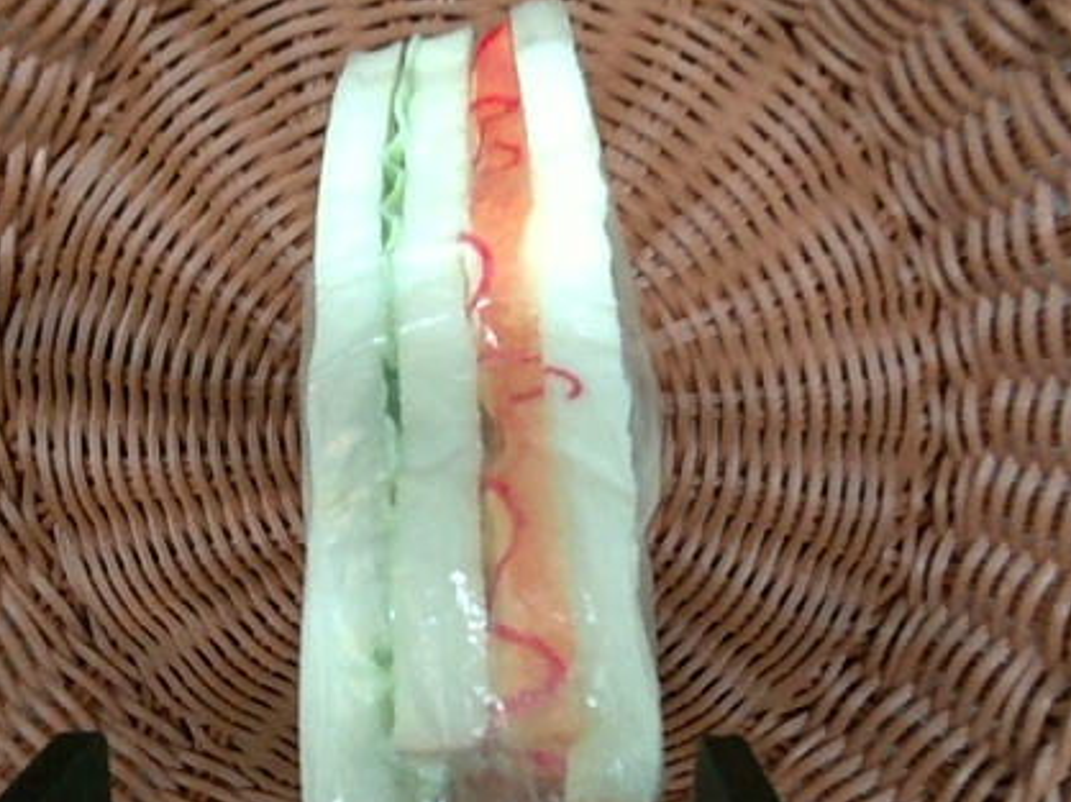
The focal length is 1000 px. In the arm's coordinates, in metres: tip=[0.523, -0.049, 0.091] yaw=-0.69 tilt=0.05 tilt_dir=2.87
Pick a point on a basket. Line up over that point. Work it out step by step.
Basket: pixel (990, 321)
Spot straight below the gripper: (410, 751)
Gap right in the picture ~ 0.117 m
Gap up in the picture ~ 0.066 m
Picture right, in the arm's axes = (cos(yaw), sin(yaw)) = (cos(-0.69), sin(-0.69)) = (0.771, -0.637)
Picture up, in the arm's axes = (-sin(yaw), cos(yaw)) = (0.637, 0.771)
Move = gap right * picture right + gap up * picture up = 0.117 * (0.771, -0.637) + 0.066 * (0.637, 0.771) = (0.132, -0.024) m
New position = tip + move = (0.523, -0.049) + (0.132, -0.024) = (0.655, -0.073) m
Distance to move = sqrt(0.132**2 + (-0.024)**2) = 0.134 m
Lined up before moving (within 0.02 m)? 0.134 >= 0.02, so no
